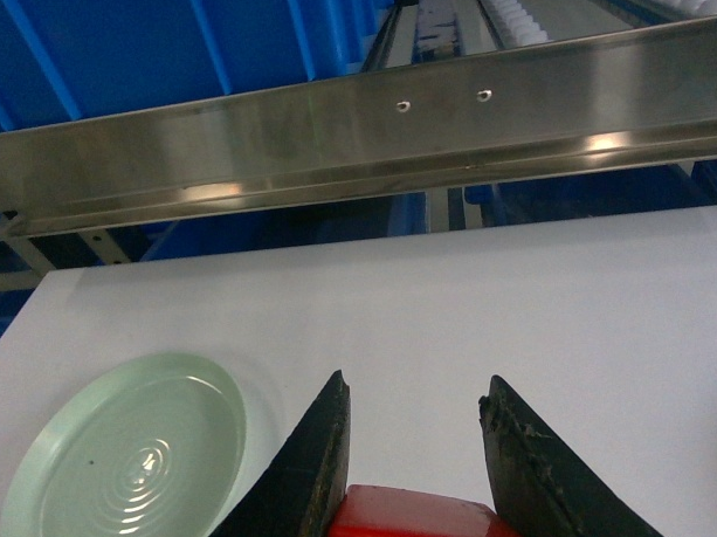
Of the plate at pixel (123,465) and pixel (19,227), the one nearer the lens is the plate at pixel (123,465).
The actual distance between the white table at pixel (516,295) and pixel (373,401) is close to 154 millimetres.
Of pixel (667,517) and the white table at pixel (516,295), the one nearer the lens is pixel (667,517).
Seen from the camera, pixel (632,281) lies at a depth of 384 millimetres.
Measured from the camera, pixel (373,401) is 354 millimetres away.
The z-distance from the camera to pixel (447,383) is 355 millimetres.
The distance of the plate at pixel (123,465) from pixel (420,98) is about 352 millimetres.
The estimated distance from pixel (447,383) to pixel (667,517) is 156 millimetres.
